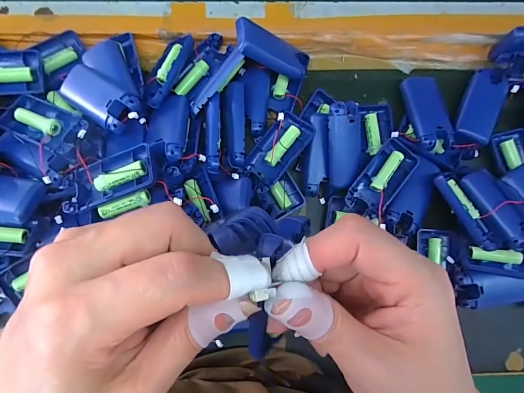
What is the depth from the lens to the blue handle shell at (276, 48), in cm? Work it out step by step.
Edges: (235, 30), (305, 73)
Physical size across the line of sight ≈ 9.1 cm
Size in the image = √((305 - 235)² + (73 - 30)²) = 82 px
Focal length ≈ 340 px
Distance from the camera = focal length · physical size / size in the image = 340 · 9.1 / 82 = 37.7 cm
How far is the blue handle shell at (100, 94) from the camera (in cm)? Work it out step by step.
Edges: (67, 74), (138, 118)
Physical size across the line of sight ≈ 8.5 cm
Size in the image = √((138 - 67)² + (118 - 74)²) = 84 px
Distance from the camera = focal length · physical size / size in the image = 340 · 8.5 / 84 = 34.4 cm
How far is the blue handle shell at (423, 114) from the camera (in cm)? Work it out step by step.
Edges: (413, 76), (440, 153)
Physical size across the line of sight ≈ 9.6 cm
Size in the image = √((440 - 413)² + (153 - 76)²) = 82 px
Distance from the camera = focal length · physical size / size in the image = 340 · 9.6 / 82 = 39.8 cm
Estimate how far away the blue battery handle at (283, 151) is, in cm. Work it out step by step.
Edges: (308, 123), (257, 187)
Physical size across the line of sight ≈ 9.1 cm
Size in the image = √((308 - 257)² + (187 - 123)²) = 82 px
Distance from the camera = focal length · physical size / size in the image = 340 · 9.1 / 82 = 37.7 cm
